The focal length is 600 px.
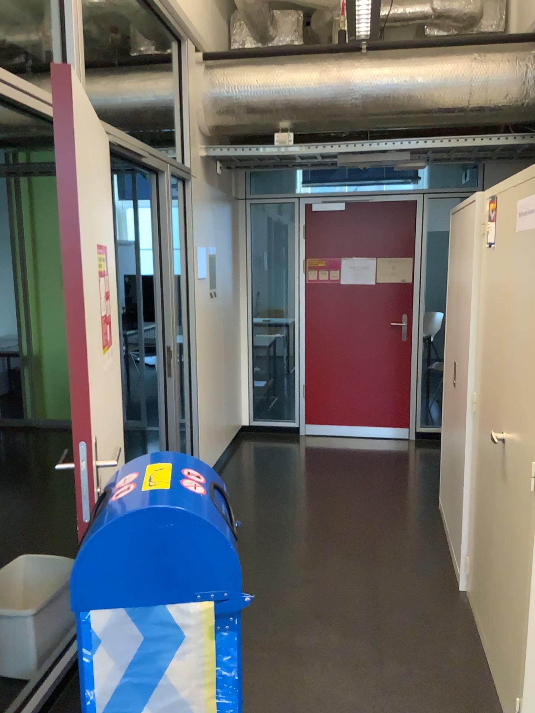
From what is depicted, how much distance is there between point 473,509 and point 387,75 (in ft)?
8.65

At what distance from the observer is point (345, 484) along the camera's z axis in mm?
4293

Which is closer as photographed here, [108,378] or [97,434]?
[97,434]

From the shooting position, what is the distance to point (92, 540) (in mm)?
1301

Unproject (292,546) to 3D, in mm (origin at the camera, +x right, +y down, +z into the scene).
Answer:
(147, 1106, 3342)

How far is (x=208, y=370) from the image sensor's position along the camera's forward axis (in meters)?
4.23

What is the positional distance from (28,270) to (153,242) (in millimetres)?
1154

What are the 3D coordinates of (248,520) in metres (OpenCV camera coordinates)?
(-0.11, 1.05, 3.65)

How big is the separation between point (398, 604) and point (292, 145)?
297 centimetres

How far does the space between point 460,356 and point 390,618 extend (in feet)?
4.59

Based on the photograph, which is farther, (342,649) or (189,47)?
(189,47)

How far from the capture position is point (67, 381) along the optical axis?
159 centimetres

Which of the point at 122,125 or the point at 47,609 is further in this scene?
the point at 122,125

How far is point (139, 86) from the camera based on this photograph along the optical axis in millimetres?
3969

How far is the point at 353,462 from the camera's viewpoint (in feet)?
15.8

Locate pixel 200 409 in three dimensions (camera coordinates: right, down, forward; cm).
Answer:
(-45, 41, 404)

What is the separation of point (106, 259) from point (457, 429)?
2126 mm

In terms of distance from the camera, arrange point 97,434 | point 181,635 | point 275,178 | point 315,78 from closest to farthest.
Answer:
point 181,635 < point 97,434 < point 315,78 < point 275,178

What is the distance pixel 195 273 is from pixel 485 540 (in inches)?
92.6

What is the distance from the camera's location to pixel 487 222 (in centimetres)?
244

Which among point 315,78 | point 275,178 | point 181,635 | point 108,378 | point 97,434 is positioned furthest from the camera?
point 275,178

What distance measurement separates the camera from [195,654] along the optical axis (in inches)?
53.1

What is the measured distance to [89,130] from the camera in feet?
6.47
